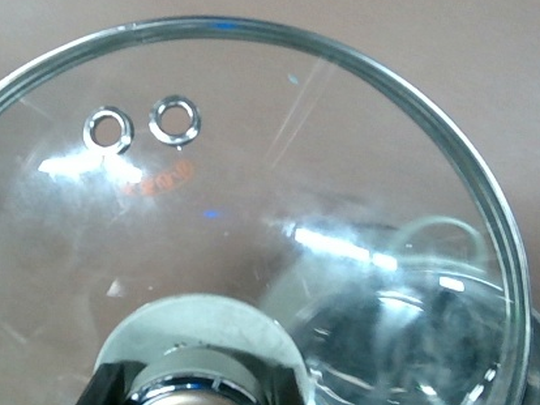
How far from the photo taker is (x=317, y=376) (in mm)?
213

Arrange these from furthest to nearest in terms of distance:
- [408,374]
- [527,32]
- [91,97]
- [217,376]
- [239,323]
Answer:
[527,32] → [408,374] → [91,97] → [239,323] → [217,376]

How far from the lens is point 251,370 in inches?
6.00

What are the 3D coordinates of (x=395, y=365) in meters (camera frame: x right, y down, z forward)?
(0.051, 0.067, 0.209)

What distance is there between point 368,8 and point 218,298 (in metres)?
0.38

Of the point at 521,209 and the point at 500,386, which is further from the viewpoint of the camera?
the point at 521,209

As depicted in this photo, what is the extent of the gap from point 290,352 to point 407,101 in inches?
3.63

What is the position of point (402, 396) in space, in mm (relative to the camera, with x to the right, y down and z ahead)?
(54, 79, 209)

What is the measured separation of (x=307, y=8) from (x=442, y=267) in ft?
1.07

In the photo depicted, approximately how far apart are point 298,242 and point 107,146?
0.09 m

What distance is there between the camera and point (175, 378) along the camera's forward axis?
0.13 meters

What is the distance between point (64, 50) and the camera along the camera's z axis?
0.17 meters

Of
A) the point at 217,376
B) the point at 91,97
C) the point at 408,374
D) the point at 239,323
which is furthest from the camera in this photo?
the point at 408,374

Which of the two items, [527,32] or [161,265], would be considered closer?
[161,265]

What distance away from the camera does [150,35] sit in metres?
0.17

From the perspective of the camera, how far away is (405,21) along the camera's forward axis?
466 millimetres

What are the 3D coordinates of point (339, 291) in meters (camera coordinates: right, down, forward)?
(0.028, 0.037, 0.211)

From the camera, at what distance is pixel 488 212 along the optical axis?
0.614 ft

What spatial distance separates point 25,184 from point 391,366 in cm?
16.2

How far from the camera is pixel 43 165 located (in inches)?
7.19

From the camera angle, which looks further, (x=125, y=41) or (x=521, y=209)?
(x=521, y=209)

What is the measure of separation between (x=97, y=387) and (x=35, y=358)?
0.07m

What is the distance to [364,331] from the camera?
0.21 metres
